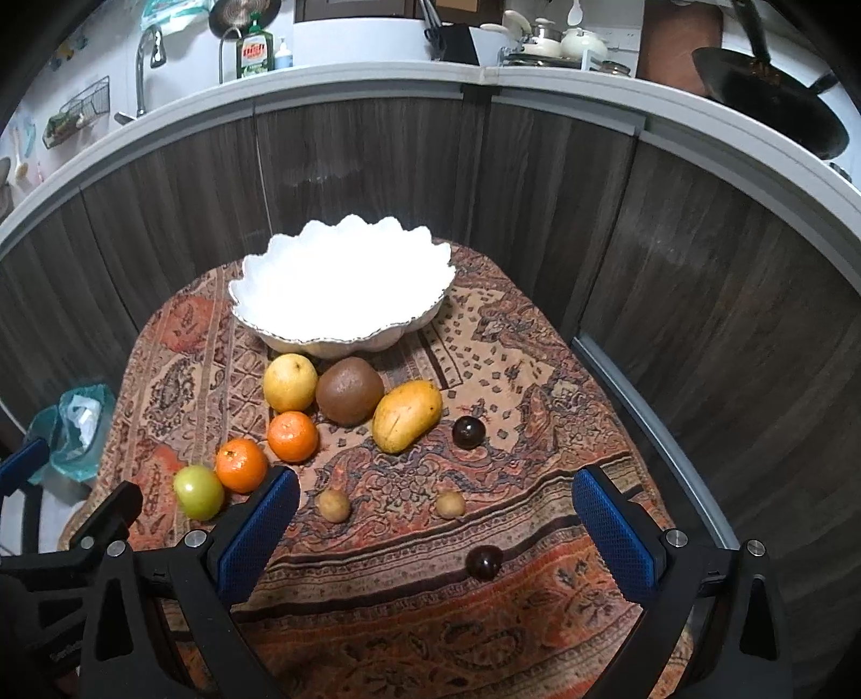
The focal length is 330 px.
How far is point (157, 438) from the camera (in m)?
0.263
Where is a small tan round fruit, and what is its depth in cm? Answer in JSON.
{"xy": [333, 503], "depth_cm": 23.0}
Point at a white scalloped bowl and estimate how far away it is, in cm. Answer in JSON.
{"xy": [330, 292], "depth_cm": 43.5}
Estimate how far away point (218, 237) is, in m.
0.515
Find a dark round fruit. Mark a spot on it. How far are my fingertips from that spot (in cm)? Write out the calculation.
Where the fingertips would meet: at (437, 461), depth ≈ 12.9 cm
Dark round fruit: at (467, 433), depth ≈ 28.5 cm
Forward = object depth − fingertip depth = 28.5 − 12.9 = 15.6 cm
Right of the fingertips ≈ 2.7 cm
Down from the fingertips ≈ 1.8 cm
Total distance = √(forward² + right² + down²) = √(15.6² + 2.7² + 1.8²) = 15.9 cm
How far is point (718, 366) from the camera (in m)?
0.271
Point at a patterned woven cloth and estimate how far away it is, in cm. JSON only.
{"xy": [369, 605], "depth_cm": 19.3}
